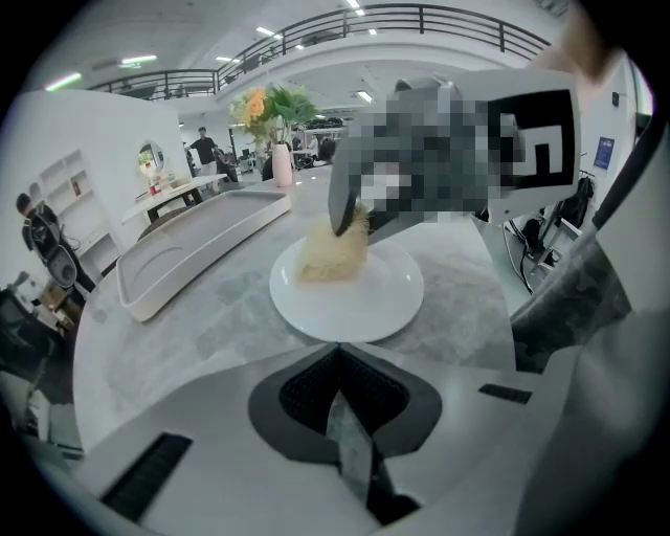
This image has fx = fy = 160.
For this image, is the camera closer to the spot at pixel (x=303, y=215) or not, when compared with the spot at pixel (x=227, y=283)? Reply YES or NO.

NO

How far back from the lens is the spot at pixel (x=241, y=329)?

4.7 in

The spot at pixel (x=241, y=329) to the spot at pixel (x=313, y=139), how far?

154.7 in

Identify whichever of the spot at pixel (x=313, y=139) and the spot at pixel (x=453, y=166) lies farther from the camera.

The spot at pixel (x=313, y=139)

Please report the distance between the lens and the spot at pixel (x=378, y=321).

4.8 in

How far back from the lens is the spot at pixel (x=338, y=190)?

4.8 in

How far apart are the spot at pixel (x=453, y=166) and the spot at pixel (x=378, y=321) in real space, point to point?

5.1 in

